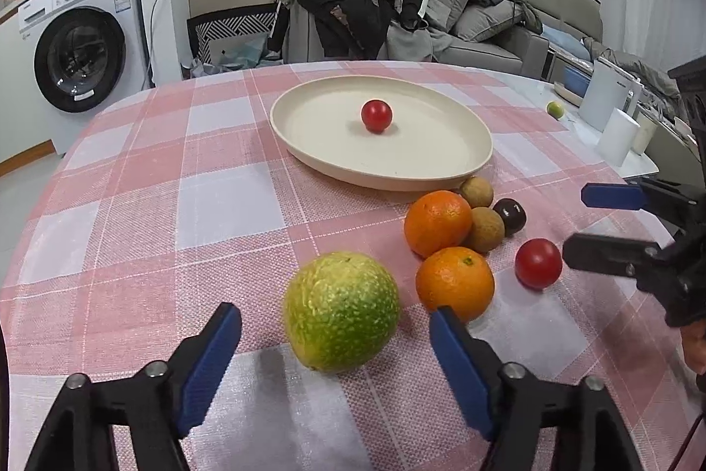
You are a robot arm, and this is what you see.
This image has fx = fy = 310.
Prompt: If a depth map placed the clothes-draped chair @ (342, 15) at the distance where the large green-yellow fruit @ (341, 311) really is, would the mapped distance for the clothes-draped chair @ (342, 15) be too low or too high?
A: too high
B: too low
Response: B

Prompt: Considering only the large green-yellow fruit @ (341, 311) and the small green fruit @ (556, 109), is the large green-yellow fruit @ (341, 311) in the background or the foreground?
A: the background
B: the foreground
Response: B

Prompt: If a waterline drawn on the image rose steadily from its bottom edge, which of the small green fruit @ (556, 109) or the large green-yellow fruit @ (341, 311) would it reach last?
A: the large green-yellow fruit
B: the small green fruit
Response: B

Prompt: Sorting by position in the frame with the highest in the image listed first, which of the clothes-draped chair @ (342, 15) or the small green fruit @ (556, 109) comes first?
A: the small green fruit
B: the clothes-draped chair
Response: B

Prompt: If someone pokes the right side of the small green fruit @ (556, 109) from the camera's perspective, does it slide closer or farther with respect to the large green-yellow fruit @ (341, 311)?
A: closer
B: farther
Response: A

Prompt: If every pixel's x is replaced by image width minus x, does the small green fruit @ (556, 109) then sit to the right or left of the large green-yellow fruit @ (341, 311)?
A: left
B: right
Response: A

